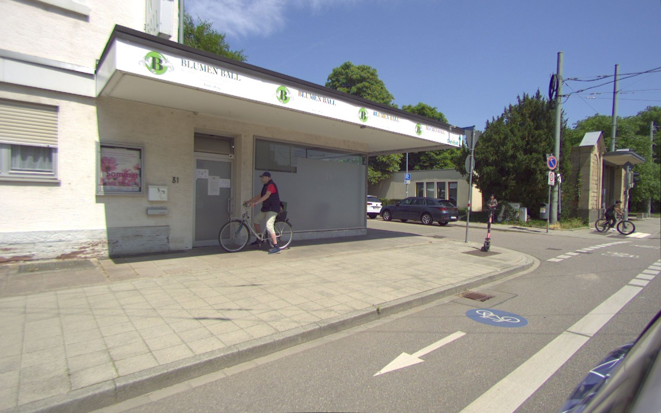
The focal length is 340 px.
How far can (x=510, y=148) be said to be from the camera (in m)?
17.8

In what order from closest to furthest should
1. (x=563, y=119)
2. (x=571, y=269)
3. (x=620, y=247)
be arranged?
(x=571, y=269), (x=620, y=247), (x=563, y=119)

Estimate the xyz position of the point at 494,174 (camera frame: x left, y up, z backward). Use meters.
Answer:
(-9.11, 1.45, -18.49)

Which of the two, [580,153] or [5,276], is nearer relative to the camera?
[5,276]

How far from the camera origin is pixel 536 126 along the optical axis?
62.9 feet

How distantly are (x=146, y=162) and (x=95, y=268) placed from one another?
234 centimetres

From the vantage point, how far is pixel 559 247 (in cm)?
1054

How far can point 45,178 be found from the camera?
6.20 m

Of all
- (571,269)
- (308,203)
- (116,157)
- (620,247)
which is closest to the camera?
(116,157)

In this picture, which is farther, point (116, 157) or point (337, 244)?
point (337, 244)

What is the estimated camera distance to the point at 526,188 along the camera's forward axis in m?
19.6

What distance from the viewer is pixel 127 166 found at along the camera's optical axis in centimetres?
696

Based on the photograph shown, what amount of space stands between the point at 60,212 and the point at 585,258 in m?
11.8

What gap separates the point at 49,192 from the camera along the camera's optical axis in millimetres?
6182

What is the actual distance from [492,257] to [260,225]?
19.0 feet

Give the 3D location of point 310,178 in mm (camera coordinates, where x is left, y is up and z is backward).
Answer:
(454, 669, -10020)

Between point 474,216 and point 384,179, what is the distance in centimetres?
1220

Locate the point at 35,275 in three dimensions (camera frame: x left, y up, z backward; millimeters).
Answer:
(4500, -1086, -5290)

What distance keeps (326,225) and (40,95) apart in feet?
23.6

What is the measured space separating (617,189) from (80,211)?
30545 millimetres

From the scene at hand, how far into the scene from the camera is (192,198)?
803cm

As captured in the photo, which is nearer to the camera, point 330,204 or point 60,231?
point 60,231

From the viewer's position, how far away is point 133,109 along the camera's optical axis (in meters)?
7.00
